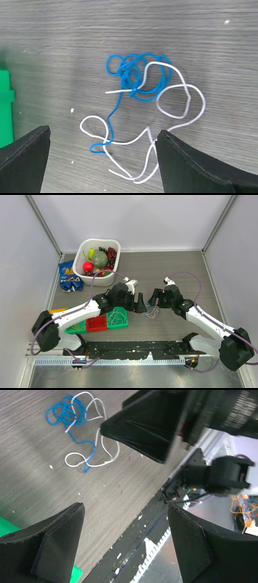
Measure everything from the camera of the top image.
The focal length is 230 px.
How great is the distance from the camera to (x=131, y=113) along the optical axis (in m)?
0.233

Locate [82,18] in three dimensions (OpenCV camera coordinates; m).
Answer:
(-0.049, -0.081, 0.243)

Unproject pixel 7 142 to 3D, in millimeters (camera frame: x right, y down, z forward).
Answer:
(-155, 59, 282)

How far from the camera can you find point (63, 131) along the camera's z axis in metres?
0.265

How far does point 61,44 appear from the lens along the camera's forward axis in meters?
0.254

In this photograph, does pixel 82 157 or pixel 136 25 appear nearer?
pixel 136 25

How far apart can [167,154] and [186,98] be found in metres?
0.097

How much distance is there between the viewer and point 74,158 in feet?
0.864

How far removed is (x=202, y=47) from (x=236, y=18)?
3.3cm

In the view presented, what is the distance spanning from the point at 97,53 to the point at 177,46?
3.15 inches

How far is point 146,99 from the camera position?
22.2 centimetres

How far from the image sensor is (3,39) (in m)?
0.284

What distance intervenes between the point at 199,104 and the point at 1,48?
24.6 centimetres

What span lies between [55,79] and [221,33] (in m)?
0.175

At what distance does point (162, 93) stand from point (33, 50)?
160mm

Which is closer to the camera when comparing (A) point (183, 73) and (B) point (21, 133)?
(A) point (183, 73)

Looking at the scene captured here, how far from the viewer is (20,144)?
10.6 cm

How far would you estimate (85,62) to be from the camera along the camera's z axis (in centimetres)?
24.6

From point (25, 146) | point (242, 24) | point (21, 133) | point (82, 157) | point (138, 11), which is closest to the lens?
point (25, 146)

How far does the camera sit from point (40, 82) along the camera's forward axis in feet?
0.885

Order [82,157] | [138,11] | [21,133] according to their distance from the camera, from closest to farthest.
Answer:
[138,11] < [82,157] < [21,133]

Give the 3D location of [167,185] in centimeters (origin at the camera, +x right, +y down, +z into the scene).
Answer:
(2.0, 4.8, 12.6)

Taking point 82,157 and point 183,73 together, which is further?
point 82,157
